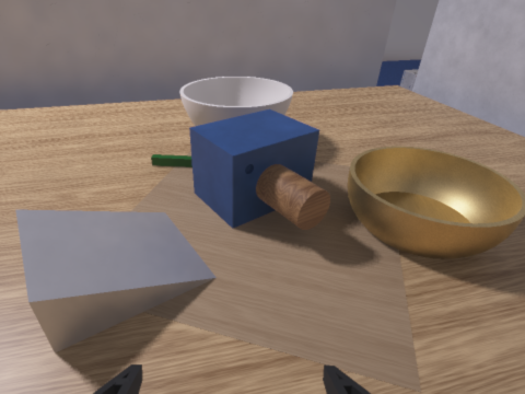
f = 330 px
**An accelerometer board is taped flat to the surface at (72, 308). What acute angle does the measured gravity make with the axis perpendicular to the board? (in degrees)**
approx. 90°

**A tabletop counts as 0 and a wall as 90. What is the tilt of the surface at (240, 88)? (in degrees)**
approx. 73°

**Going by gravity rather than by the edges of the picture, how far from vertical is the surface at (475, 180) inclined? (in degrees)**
approx. 7°

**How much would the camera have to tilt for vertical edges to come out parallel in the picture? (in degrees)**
approx. 33°

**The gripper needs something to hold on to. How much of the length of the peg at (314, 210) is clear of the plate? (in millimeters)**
approx. 57 millimetres

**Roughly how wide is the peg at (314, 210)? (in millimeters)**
approx. 39 millimetres

